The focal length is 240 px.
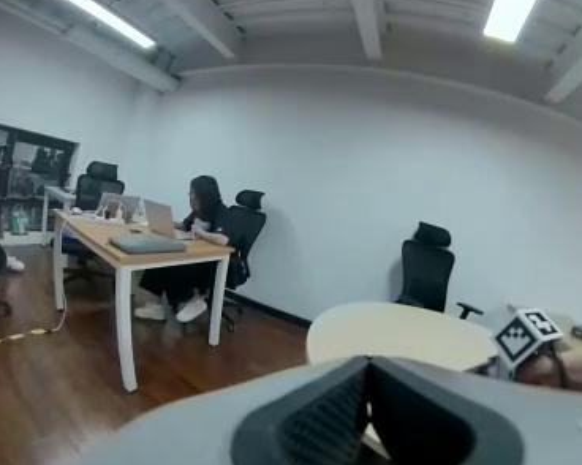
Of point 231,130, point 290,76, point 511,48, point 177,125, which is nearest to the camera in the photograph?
point 511,48

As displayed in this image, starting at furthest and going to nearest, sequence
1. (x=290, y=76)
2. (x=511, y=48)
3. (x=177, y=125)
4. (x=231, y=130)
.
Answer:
(x=177, y=125) → (x=231, y=130) → (x=290, y=76) → (x=511, y=48)

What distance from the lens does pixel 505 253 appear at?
1341 millimetres

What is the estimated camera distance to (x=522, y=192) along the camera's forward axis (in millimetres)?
1276

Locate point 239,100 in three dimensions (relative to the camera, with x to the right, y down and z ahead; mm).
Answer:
(-575, -1355, 2373)

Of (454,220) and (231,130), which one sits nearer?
(454,220)

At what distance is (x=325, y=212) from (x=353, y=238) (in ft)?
1.047

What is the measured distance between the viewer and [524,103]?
3.924 ft

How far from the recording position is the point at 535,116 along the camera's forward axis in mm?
1193

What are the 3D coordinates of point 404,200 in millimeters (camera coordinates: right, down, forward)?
(859, -261, 1691)

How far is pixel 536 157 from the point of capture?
1209 millimetres

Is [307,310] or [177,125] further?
[177,125]

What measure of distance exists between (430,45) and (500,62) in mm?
605

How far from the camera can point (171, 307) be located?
6.045 feet

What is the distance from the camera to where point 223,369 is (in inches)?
52.38

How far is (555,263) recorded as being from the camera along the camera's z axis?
113.7 cm

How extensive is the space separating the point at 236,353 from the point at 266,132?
6.151 feet

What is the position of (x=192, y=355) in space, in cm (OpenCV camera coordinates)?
(-64.4, 74.5, 140.2)

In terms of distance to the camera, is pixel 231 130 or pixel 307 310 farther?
pixel 231 130

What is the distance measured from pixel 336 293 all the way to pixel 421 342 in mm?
1267

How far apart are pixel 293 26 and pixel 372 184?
1723 mm

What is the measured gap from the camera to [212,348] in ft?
4.955

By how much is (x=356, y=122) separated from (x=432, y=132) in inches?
24.79
